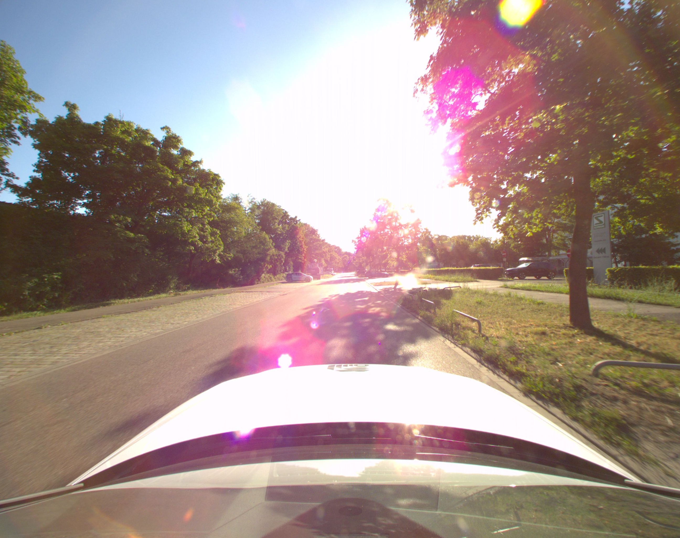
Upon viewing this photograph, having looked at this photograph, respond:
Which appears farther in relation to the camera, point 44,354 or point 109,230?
point 109,230

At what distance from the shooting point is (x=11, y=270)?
1091 cm

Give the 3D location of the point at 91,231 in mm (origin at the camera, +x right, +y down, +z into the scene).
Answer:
(-13396, -1882, 13484)

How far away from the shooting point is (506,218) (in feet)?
20.5

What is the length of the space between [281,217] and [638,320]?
2259 inches

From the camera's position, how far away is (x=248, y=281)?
102ft

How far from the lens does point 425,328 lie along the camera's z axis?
649 cm

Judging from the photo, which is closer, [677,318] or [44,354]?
[44,354]

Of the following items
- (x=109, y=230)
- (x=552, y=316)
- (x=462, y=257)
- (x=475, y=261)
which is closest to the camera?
(x=552, y=316)

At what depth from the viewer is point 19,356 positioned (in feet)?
17.3

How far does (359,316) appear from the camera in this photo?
839 centimetres

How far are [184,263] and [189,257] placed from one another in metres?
1.26

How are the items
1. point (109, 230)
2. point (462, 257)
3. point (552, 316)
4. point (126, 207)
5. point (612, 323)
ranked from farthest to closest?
point (462, 257) → point (126, 207) → point (109, 230) → point (552, 316) → point (612, 323)

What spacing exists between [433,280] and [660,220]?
17044 millimetres

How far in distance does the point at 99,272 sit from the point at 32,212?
12.9 feet

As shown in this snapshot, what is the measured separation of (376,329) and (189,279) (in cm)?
2765

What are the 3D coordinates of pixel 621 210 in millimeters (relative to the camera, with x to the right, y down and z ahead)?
(14740, -3020, 13538)

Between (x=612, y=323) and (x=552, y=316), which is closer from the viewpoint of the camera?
(x=612, y=323)

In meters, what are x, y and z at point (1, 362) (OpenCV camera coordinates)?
(-6.66, 1.82, 4.93)

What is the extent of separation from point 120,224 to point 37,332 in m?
11.0

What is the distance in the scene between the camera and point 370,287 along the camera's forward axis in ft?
76.9

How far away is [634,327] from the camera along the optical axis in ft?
18.2

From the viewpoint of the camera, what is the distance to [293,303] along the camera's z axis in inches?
502
